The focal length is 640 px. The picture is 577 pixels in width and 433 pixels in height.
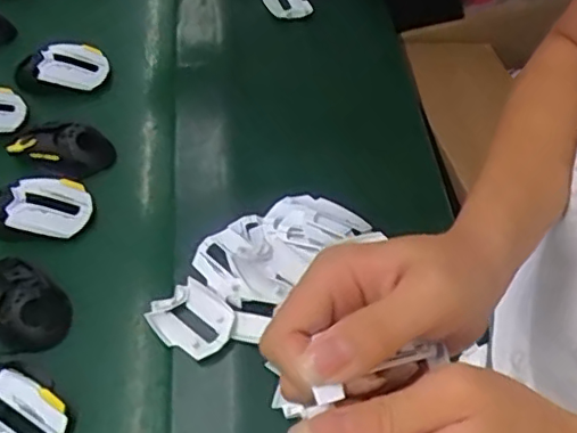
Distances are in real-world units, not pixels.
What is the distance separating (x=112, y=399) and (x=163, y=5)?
586 mm

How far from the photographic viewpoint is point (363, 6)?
0.873 m

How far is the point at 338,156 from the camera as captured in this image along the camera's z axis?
0.838 metres

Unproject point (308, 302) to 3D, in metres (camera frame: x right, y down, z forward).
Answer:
(0.009, 0.034, 0.259)

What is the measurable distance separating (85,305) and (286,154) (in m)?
0.276

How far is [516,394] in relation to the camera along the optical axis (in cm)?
24.1

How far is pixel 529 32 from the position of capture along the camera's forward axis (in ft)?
3.201

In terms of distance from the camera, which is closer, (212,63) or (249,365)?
(249,365)

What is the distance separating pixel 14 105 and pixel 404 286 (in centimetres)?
68.8

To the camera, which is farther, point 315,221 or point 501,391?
point 315,221

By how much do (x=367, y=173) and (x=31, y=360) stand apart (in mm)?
464

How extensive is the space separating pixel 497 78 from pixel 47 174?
645 mm

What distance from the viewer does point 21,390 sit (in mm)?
586

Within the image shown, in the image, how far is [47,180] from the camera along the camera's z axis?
72.5 cm

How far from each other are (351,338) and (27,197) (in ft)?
1.803

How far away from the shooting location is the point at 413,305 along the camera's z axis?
25.1 cm

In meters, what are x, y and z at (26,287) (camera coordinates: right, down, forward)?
(-0.243, 0.066, 0.643)

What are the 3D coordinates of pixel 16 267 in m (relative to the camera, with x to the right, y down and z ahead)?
(-0.263, 0.049, 0.670)

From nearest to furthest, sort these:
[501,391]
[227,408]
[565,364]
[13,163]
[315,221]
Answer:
[501,391]
[565,364]
[227,408]
[315,221]
[13,163]

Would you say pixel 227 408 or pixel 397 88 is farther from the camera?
pixel 397 88

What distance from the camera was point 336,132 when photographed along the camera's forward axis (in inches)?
32.58

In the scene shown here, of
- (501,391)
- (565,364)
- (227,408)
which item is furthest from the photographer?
(227,408)

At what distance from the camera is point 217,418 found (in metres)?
0.575
